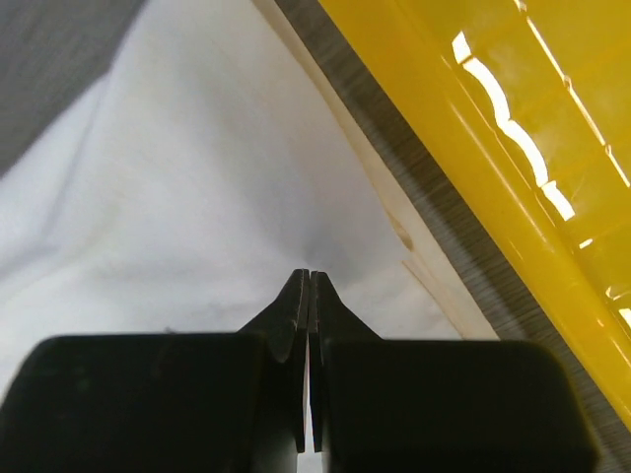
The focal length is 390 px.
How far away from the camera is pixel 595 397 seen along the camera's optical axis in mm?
167

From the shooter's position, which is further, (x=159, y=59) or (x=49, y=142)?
(x=49, y=142)

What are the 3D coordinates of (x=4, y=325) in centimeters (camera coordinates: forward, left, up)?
(21.9, 17.9, -5.1)

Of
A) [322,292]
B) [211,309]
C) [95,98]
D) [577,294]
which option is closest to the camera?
[322,292]

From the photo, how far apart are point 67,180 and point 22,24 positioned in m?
0.065

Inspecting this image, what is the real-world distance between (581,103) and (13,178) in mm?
244

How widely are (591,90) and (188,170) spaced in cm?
15.3

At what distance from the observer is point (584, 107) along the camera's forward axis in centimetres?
13.1

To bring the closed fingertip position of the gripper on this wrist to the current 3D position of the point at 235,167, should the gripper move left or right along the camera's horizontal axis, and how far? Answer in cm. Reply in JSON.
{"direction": "left", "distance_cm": 3.1}

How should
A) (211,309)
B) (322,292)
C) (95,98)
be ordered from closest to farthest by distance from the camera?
(322,292) → (95,98) → (211,309)

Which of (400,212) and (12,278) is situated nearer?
(400,212)

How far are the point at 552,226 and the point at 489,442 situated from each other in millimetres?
135

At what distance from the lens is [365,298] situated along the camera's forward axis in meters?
0.171

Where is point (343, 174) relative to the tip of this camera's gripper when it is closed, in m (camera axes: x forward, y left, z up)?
(0.004, -0.013, 0.042)

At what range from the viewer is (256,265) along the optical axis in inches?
6.90

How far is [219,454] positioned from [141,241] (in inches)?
6.73

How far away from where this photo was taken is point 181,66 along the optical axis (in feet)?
0.492

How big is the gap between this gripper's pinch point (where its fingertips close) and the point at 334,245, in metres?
0.023

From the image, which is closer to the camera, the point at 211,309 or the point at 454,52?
the point at 454,52

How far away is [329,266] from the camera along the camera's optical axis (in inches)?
6.64

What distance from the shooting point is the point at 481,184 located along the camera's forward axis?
0.434ft

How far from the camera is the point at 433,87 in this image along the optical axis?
126 millimetres

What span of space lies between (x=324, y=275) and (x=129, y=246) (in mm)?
103

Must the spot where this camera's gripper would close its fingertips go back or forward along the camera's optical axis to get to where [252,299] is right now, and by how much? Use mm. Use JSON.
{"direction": "forward", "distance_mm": 33}

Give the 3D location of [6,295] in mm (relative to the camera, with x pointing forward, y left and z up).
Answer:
(211, 172, -33)

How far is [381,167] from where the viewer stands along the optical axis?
5.91 inches

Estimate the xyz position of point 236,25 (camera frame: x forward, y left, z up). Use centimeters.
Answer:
(14.1, 3.0, 7.8)
